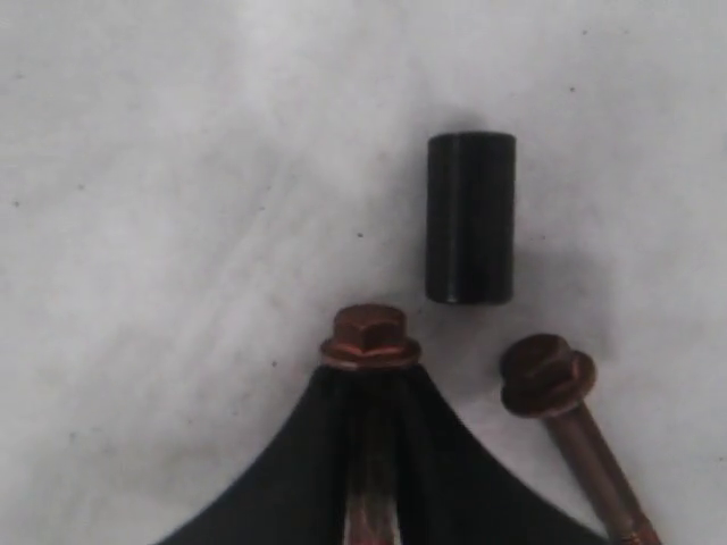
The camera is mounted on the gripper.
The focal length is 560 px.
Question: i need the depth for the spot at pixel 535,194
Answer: 13.0 centimeters

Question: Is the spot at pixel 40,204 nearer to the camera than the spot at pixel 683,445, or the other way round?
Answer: the spot at pixel 40,204

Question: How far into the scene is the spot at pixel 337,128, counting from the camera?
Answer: 12.3 centimeters

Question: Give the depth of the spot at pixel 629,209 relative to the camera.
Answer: 13.4 centimeters

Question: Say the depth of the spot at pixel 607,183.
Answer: 13.3 centimeters

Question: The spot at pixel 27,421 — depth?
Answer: 11.9 centimeters

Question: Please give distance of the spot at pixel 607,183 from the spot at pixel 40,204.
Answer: 12.5 centimeters

